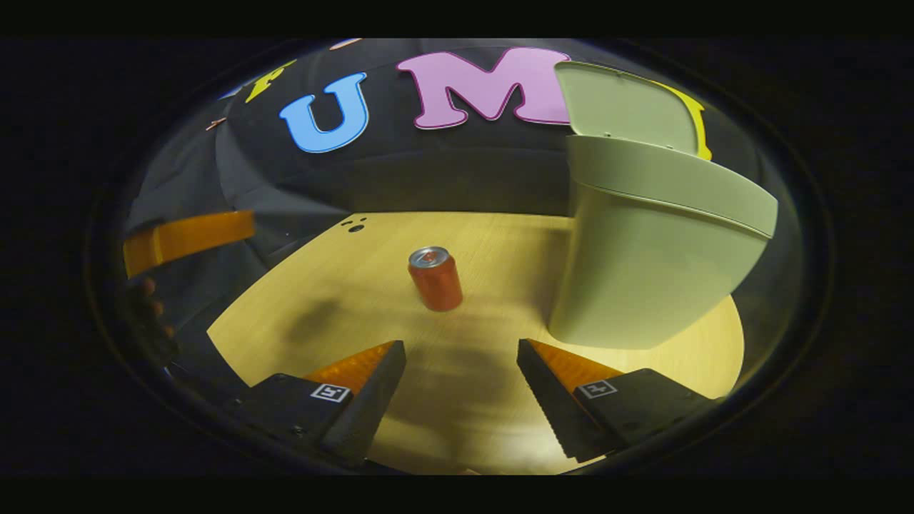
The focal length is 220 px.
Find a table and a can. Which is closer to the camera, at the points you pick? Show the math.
Table: at (343, 300), depth: about 36.7 cm
Can: at (435, 278), depth: about 27.5 cm
Comparison: 27.5 < 36.7
Closer to the camera: can
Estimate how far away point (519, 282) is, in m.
0.362
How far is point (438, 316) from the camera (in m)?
0.320
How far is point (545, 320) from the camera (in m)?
0.289
